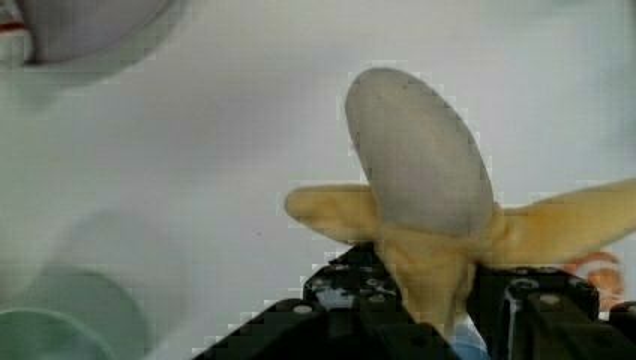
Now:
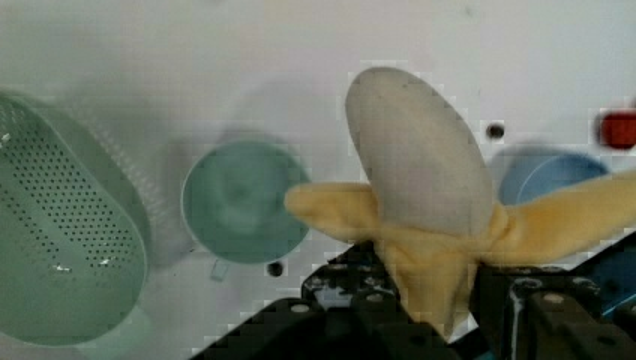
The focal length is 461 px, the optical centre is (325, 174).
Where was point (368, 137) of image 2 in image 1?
moved
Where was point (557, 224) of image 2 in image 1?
moved
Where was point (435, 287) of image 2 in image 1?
moved
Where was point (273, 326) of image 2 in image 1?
on the gripper
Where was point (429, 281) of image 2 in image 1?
moved
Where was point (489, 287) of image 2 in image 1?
on the gripper
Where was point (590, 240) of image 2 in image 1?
moved
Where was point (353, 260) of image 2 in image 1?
on the gripper
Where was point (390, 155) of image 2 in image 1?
moved
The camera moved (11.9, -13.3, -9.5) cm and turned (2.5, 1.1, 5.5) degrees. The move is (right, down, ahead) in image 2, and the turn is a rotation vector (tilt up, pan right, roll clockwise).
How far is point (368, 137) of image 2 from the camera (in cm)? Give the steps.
Match in image 1: it moved, so can't triangulate
Estimated depth ~ 14.9 cm
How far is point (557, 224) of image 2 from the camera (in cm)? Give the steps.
Match in image 1: it moved, so can't triangulate
Estimated depth ~ 14.4 cm
